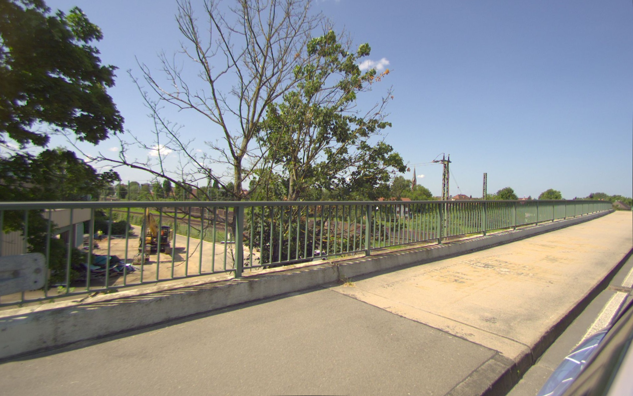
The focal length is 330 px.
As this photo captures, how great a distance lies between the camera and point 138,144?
7302 mm

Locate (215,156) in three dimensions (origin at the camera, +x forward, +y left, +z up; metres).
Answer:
(8.09, 2.39, 0.89)

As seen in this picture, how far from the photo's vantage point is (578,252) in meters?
7.79

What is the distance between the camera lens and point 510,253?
7.38 metres

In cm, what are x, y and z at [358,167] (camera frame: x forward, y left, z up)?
(1050, -147, 84)

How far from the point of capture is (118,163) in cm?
763

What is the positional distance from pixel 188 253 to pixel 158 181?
38203 mm

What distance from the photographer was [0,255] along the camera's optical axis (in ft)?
8.47

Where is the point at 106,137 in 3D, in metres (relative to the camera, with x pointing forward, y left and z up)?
(6.24, 3.93, 1.04)

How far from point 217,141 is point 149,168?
1.73 m

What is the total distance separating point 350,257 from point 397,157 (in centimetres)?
3692

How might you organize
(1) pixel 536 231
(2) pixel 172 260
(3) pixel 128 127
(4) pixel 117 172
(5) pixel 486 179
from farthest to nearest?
1. (5) pixel 486 179
2. (2) pixel 172 260
3. (1) pixel 536 231
4. (4) pixel 117 172
5. (3) pixel 128 127

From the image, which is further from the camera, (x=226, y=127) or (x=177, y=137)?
(x=226, y=127)

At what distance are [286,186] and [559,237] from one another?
859 cm

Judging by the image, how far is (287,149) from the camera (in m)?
9.09

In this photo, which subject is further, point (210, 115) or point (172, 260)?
point (172, 260)

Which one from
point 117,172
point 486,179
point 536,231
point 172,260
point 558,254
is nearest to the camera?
point 558,254

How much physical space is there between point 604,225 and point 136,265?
37996 mm

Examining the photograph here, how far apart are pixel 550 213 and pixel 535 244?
5738mm

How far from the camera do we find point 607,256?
7250mm

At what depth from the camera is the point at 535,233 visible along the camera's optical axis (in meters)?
10.9

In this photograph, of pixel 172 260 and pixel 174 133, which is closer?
pixel 174 133

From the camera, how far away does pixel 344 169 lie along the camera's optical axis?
29.3 feet
